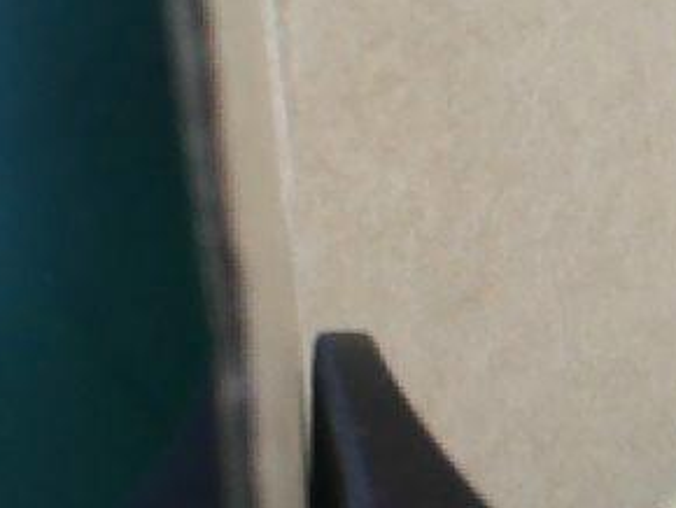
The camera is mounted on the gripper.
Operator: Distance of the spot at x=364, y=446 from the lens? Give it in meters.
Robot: That's 0.094 m.
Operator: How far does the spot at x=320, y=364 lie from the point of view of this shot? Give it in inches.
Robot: The depth is 4.3 in.
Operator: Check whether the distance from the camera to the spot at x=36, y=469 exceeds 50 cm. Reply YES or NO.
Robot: NO
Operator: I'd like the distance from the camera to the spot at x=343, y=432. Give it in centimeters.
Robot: That's 9.6 cm.
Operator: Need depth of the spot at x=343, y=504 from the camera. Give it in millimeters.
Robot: The depth is 88 mm.
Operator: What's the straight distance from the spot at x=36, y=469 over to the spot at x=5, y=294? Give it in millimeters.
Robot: I get 40 mm.
